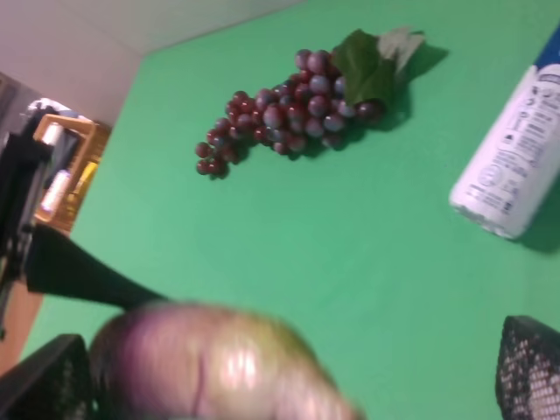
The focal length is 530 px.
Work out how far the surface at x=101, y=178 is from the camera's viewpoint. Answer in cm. about 79.9 centimetres
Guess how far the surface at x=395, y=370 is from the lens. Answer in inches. about 14.3 inches
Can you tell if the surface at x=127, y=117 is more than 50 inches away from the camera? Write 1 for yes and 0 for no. 0
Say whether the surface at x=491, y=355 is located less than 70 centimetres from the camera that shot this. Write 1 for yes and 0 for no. 1
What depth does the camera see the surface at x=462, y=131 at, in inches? about 16.0 inches
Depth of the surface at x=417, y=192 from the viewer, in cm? about 41.1 centimetres
